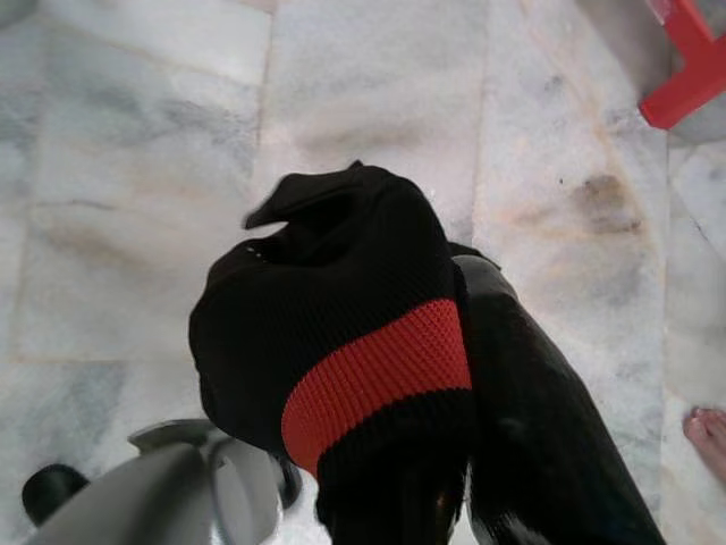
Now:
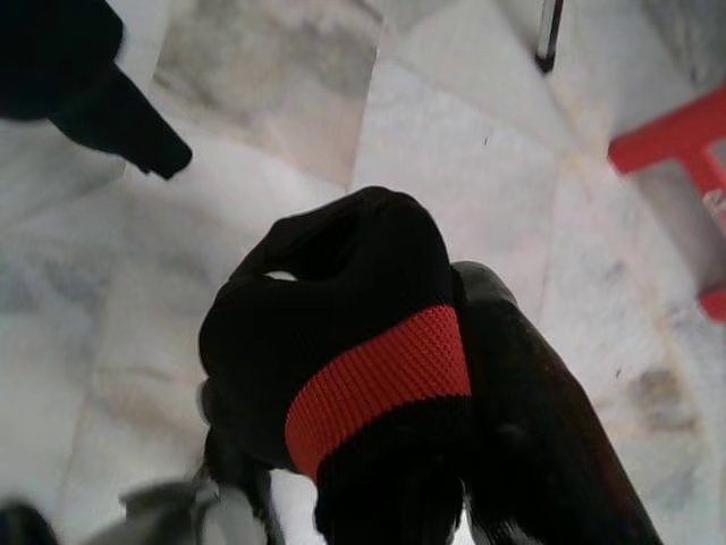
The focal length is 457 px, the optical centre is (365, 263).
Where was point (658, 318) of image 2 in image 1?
[600, 127]
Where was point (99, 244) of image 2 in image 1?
[20, 80]
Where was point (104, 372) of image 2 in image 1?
[45, 207]
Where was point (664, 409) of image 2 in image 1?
[609, 213]
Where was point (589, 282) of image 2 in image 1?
[528, 95]
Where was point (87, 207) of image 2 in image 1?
[0, 42]
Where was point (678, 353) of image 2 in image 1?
[621, 160]
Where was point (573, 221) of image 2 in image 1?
[508, 36]
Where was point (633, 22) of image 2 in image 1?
out of view
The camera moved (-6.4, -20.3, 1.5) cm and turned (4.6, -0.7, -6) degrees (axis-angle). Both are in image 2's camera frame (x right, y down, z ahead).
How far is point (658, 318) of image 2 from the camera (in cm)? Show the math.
In image 1: (600, 127)
Lens distortion: small
With the camera's turn undone = (600, 127) rotated by (-4.6, 0.7, 6) degrees = (614, 190)
Shift in y = 190 − 318 = -128 px
Pixels from centre = 190 − 263 = -73 px
Depth = (focal length × move down − pixels from centre × move ahead) ÷ shift = (457 × (-20.3) − (-73) × 1.5) ÷ (-128) = (-9277.1 − (-109.5)) ÷ (-128) = -9167.6 ÷ (-128) = 71.6 cm
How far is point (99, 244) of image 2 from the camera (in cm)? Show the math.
In image 1: (20, 80)
Lens distortion: small
With the camera's turn undone = (20, 80) rotated by (-4.6, 0.7, 6) degrees = (57, 90)
Shift in y = 90 − 244 = -154 px
Pixels from centre = 90 − 263 = -173 px
Depth = (focal length × move down − pixels from centre × move ahead) ÷ shift = (457 × (-20.3) − (-173) × 1.5) ÷ (-154) = (-9277.1 − (-259.5)) ÷ (-154) = -9017.6 ÷ (-154) = 58.6 cm
